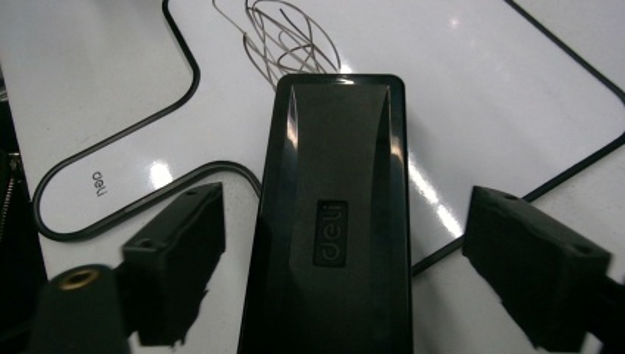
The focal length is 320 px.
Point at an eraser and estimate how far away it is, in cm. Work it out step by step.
Pixel: (332, 221)
Edges: (260, 213), (407, 213)
Apparent size = 407 - 260 = 147 px
True size ~ 4.0 cm
Distance from the camera = focal length * true size / apparent size = 320 * 4.0 / 147 = 8.7 cm
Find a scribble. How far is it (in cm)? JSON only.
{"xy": [288, 37], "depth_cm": 17.0}
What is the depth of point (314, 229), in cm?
8.6
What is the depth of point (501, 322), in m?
0.12
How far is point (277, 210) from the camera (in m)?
0.09
